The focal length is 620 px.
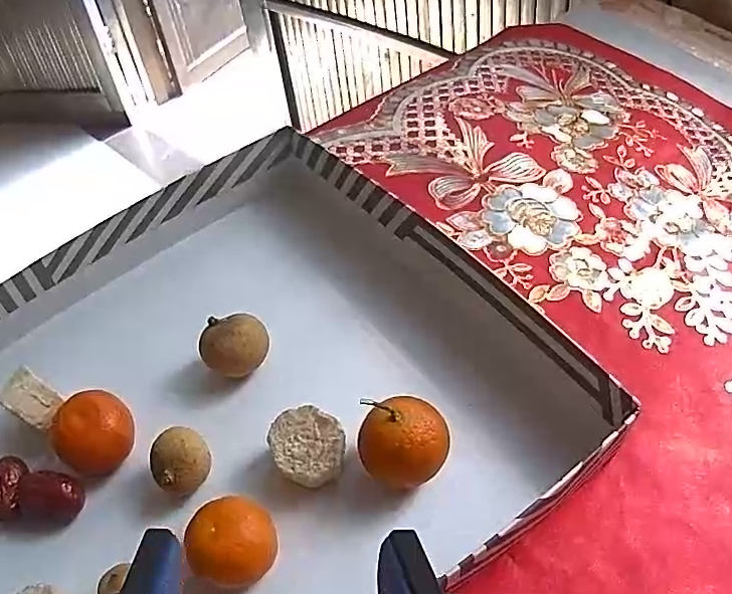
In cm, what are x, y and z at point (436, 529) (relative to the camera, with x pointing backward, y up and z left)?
(-20.9, -8.1, -2.7)

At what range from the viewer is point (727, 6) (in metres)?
0.501

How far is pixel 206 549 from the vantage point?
0.184 metres

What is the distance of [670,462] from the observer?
221mm

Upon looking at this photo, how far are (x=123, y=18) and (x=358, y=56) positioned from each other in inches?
43.17

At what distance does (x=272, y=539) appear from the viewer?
19.4 centimetres

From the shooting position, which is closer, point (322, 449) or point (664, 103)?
point (322, 449)

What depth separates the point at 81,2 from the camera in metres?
1.562

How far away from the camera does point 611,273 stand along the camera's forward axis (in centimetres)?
28.7

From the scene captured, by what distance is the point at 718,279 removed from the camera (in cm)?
28.1

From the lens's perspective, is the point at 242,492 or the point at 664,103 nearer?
the point at 242,492

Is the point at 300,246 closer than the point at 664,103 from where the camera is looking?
Yes

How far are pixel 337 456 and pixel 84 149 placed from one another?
1.914m

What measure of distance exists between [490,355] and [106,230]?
0.617 feet

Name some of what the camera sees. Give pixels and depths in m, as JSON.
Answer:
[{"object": "red cloth", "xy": [718, 531], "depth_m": 0.201}]

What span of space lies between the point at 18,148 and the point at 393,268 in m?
2.074

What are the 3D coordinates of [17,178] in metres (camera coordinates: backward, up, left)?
(-1.758, 0.422, 1.100)

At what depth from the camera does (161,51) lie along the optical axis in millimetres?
1893
